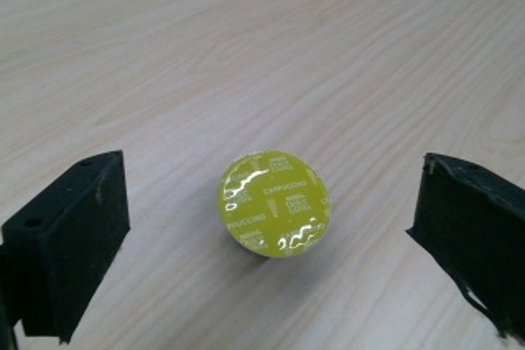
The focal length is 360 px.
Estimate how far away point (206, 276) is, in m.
0.177
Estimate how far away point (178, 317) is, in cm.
16.6
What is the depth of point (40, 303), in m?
0.065
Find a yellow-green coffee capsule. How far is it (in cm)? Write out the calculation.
Location: (272, 199)
Edges: (218, 204), (328, 204)
Size in pixels = 328 - 218 = 110 px
Actual size ~ 5.1 cm
Depth = focal length * actual size / size in pixels = 360 * 5.1 / 110 = 16.7 cm
